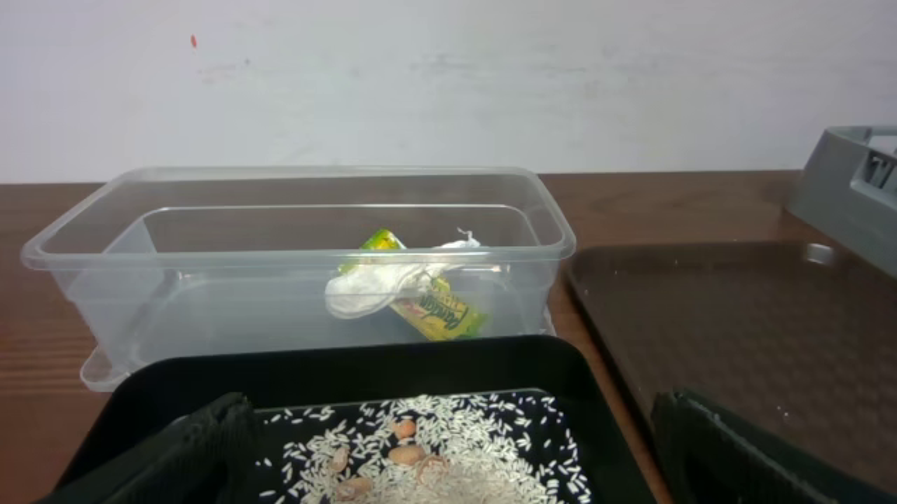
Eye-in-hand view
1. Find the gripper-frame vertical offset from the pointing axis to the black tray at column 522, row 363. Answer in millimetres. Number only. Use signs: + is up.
-123
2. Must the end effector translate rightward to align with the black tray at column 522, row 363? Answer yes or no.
yes
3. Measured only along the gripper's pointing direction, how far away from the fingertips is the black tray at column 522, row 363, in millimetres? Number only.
164
